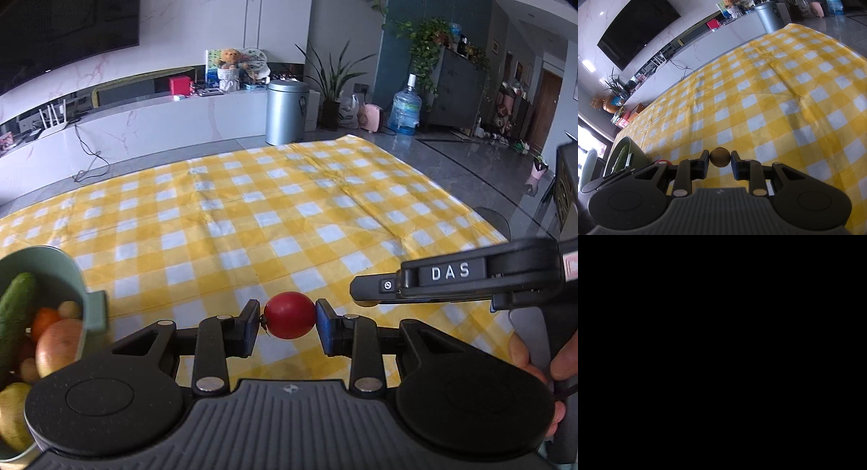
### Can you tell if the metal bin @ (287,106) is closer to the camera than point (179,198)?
no

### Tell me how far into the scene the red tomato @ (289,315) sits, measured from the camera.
approximately 14.3 cm

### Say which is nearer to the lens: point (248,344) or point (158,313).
point (248,344)

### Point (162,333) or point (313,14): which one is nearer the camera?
point (162,333)

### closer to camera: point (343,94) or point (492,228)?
point (492,228)

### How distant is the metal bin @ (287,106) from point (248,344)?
approximately 156.3 cm

